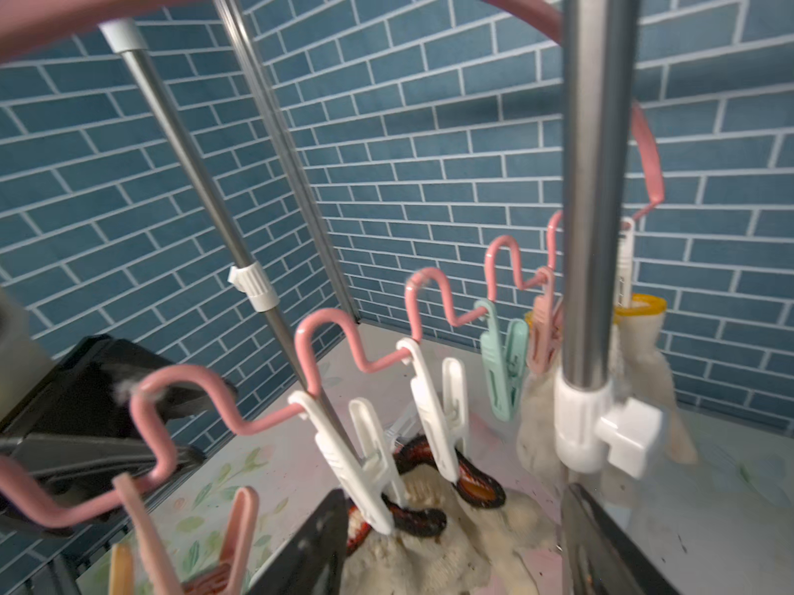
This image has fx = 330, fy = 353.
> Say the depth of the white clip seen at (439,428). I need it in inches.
6.7 inches
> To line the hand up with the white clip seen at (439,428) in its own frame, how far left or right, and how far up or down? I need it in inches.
Left 0.2 inches / down 1.6 inches
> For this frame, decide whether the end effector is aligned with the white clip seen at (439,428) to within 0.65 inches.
No
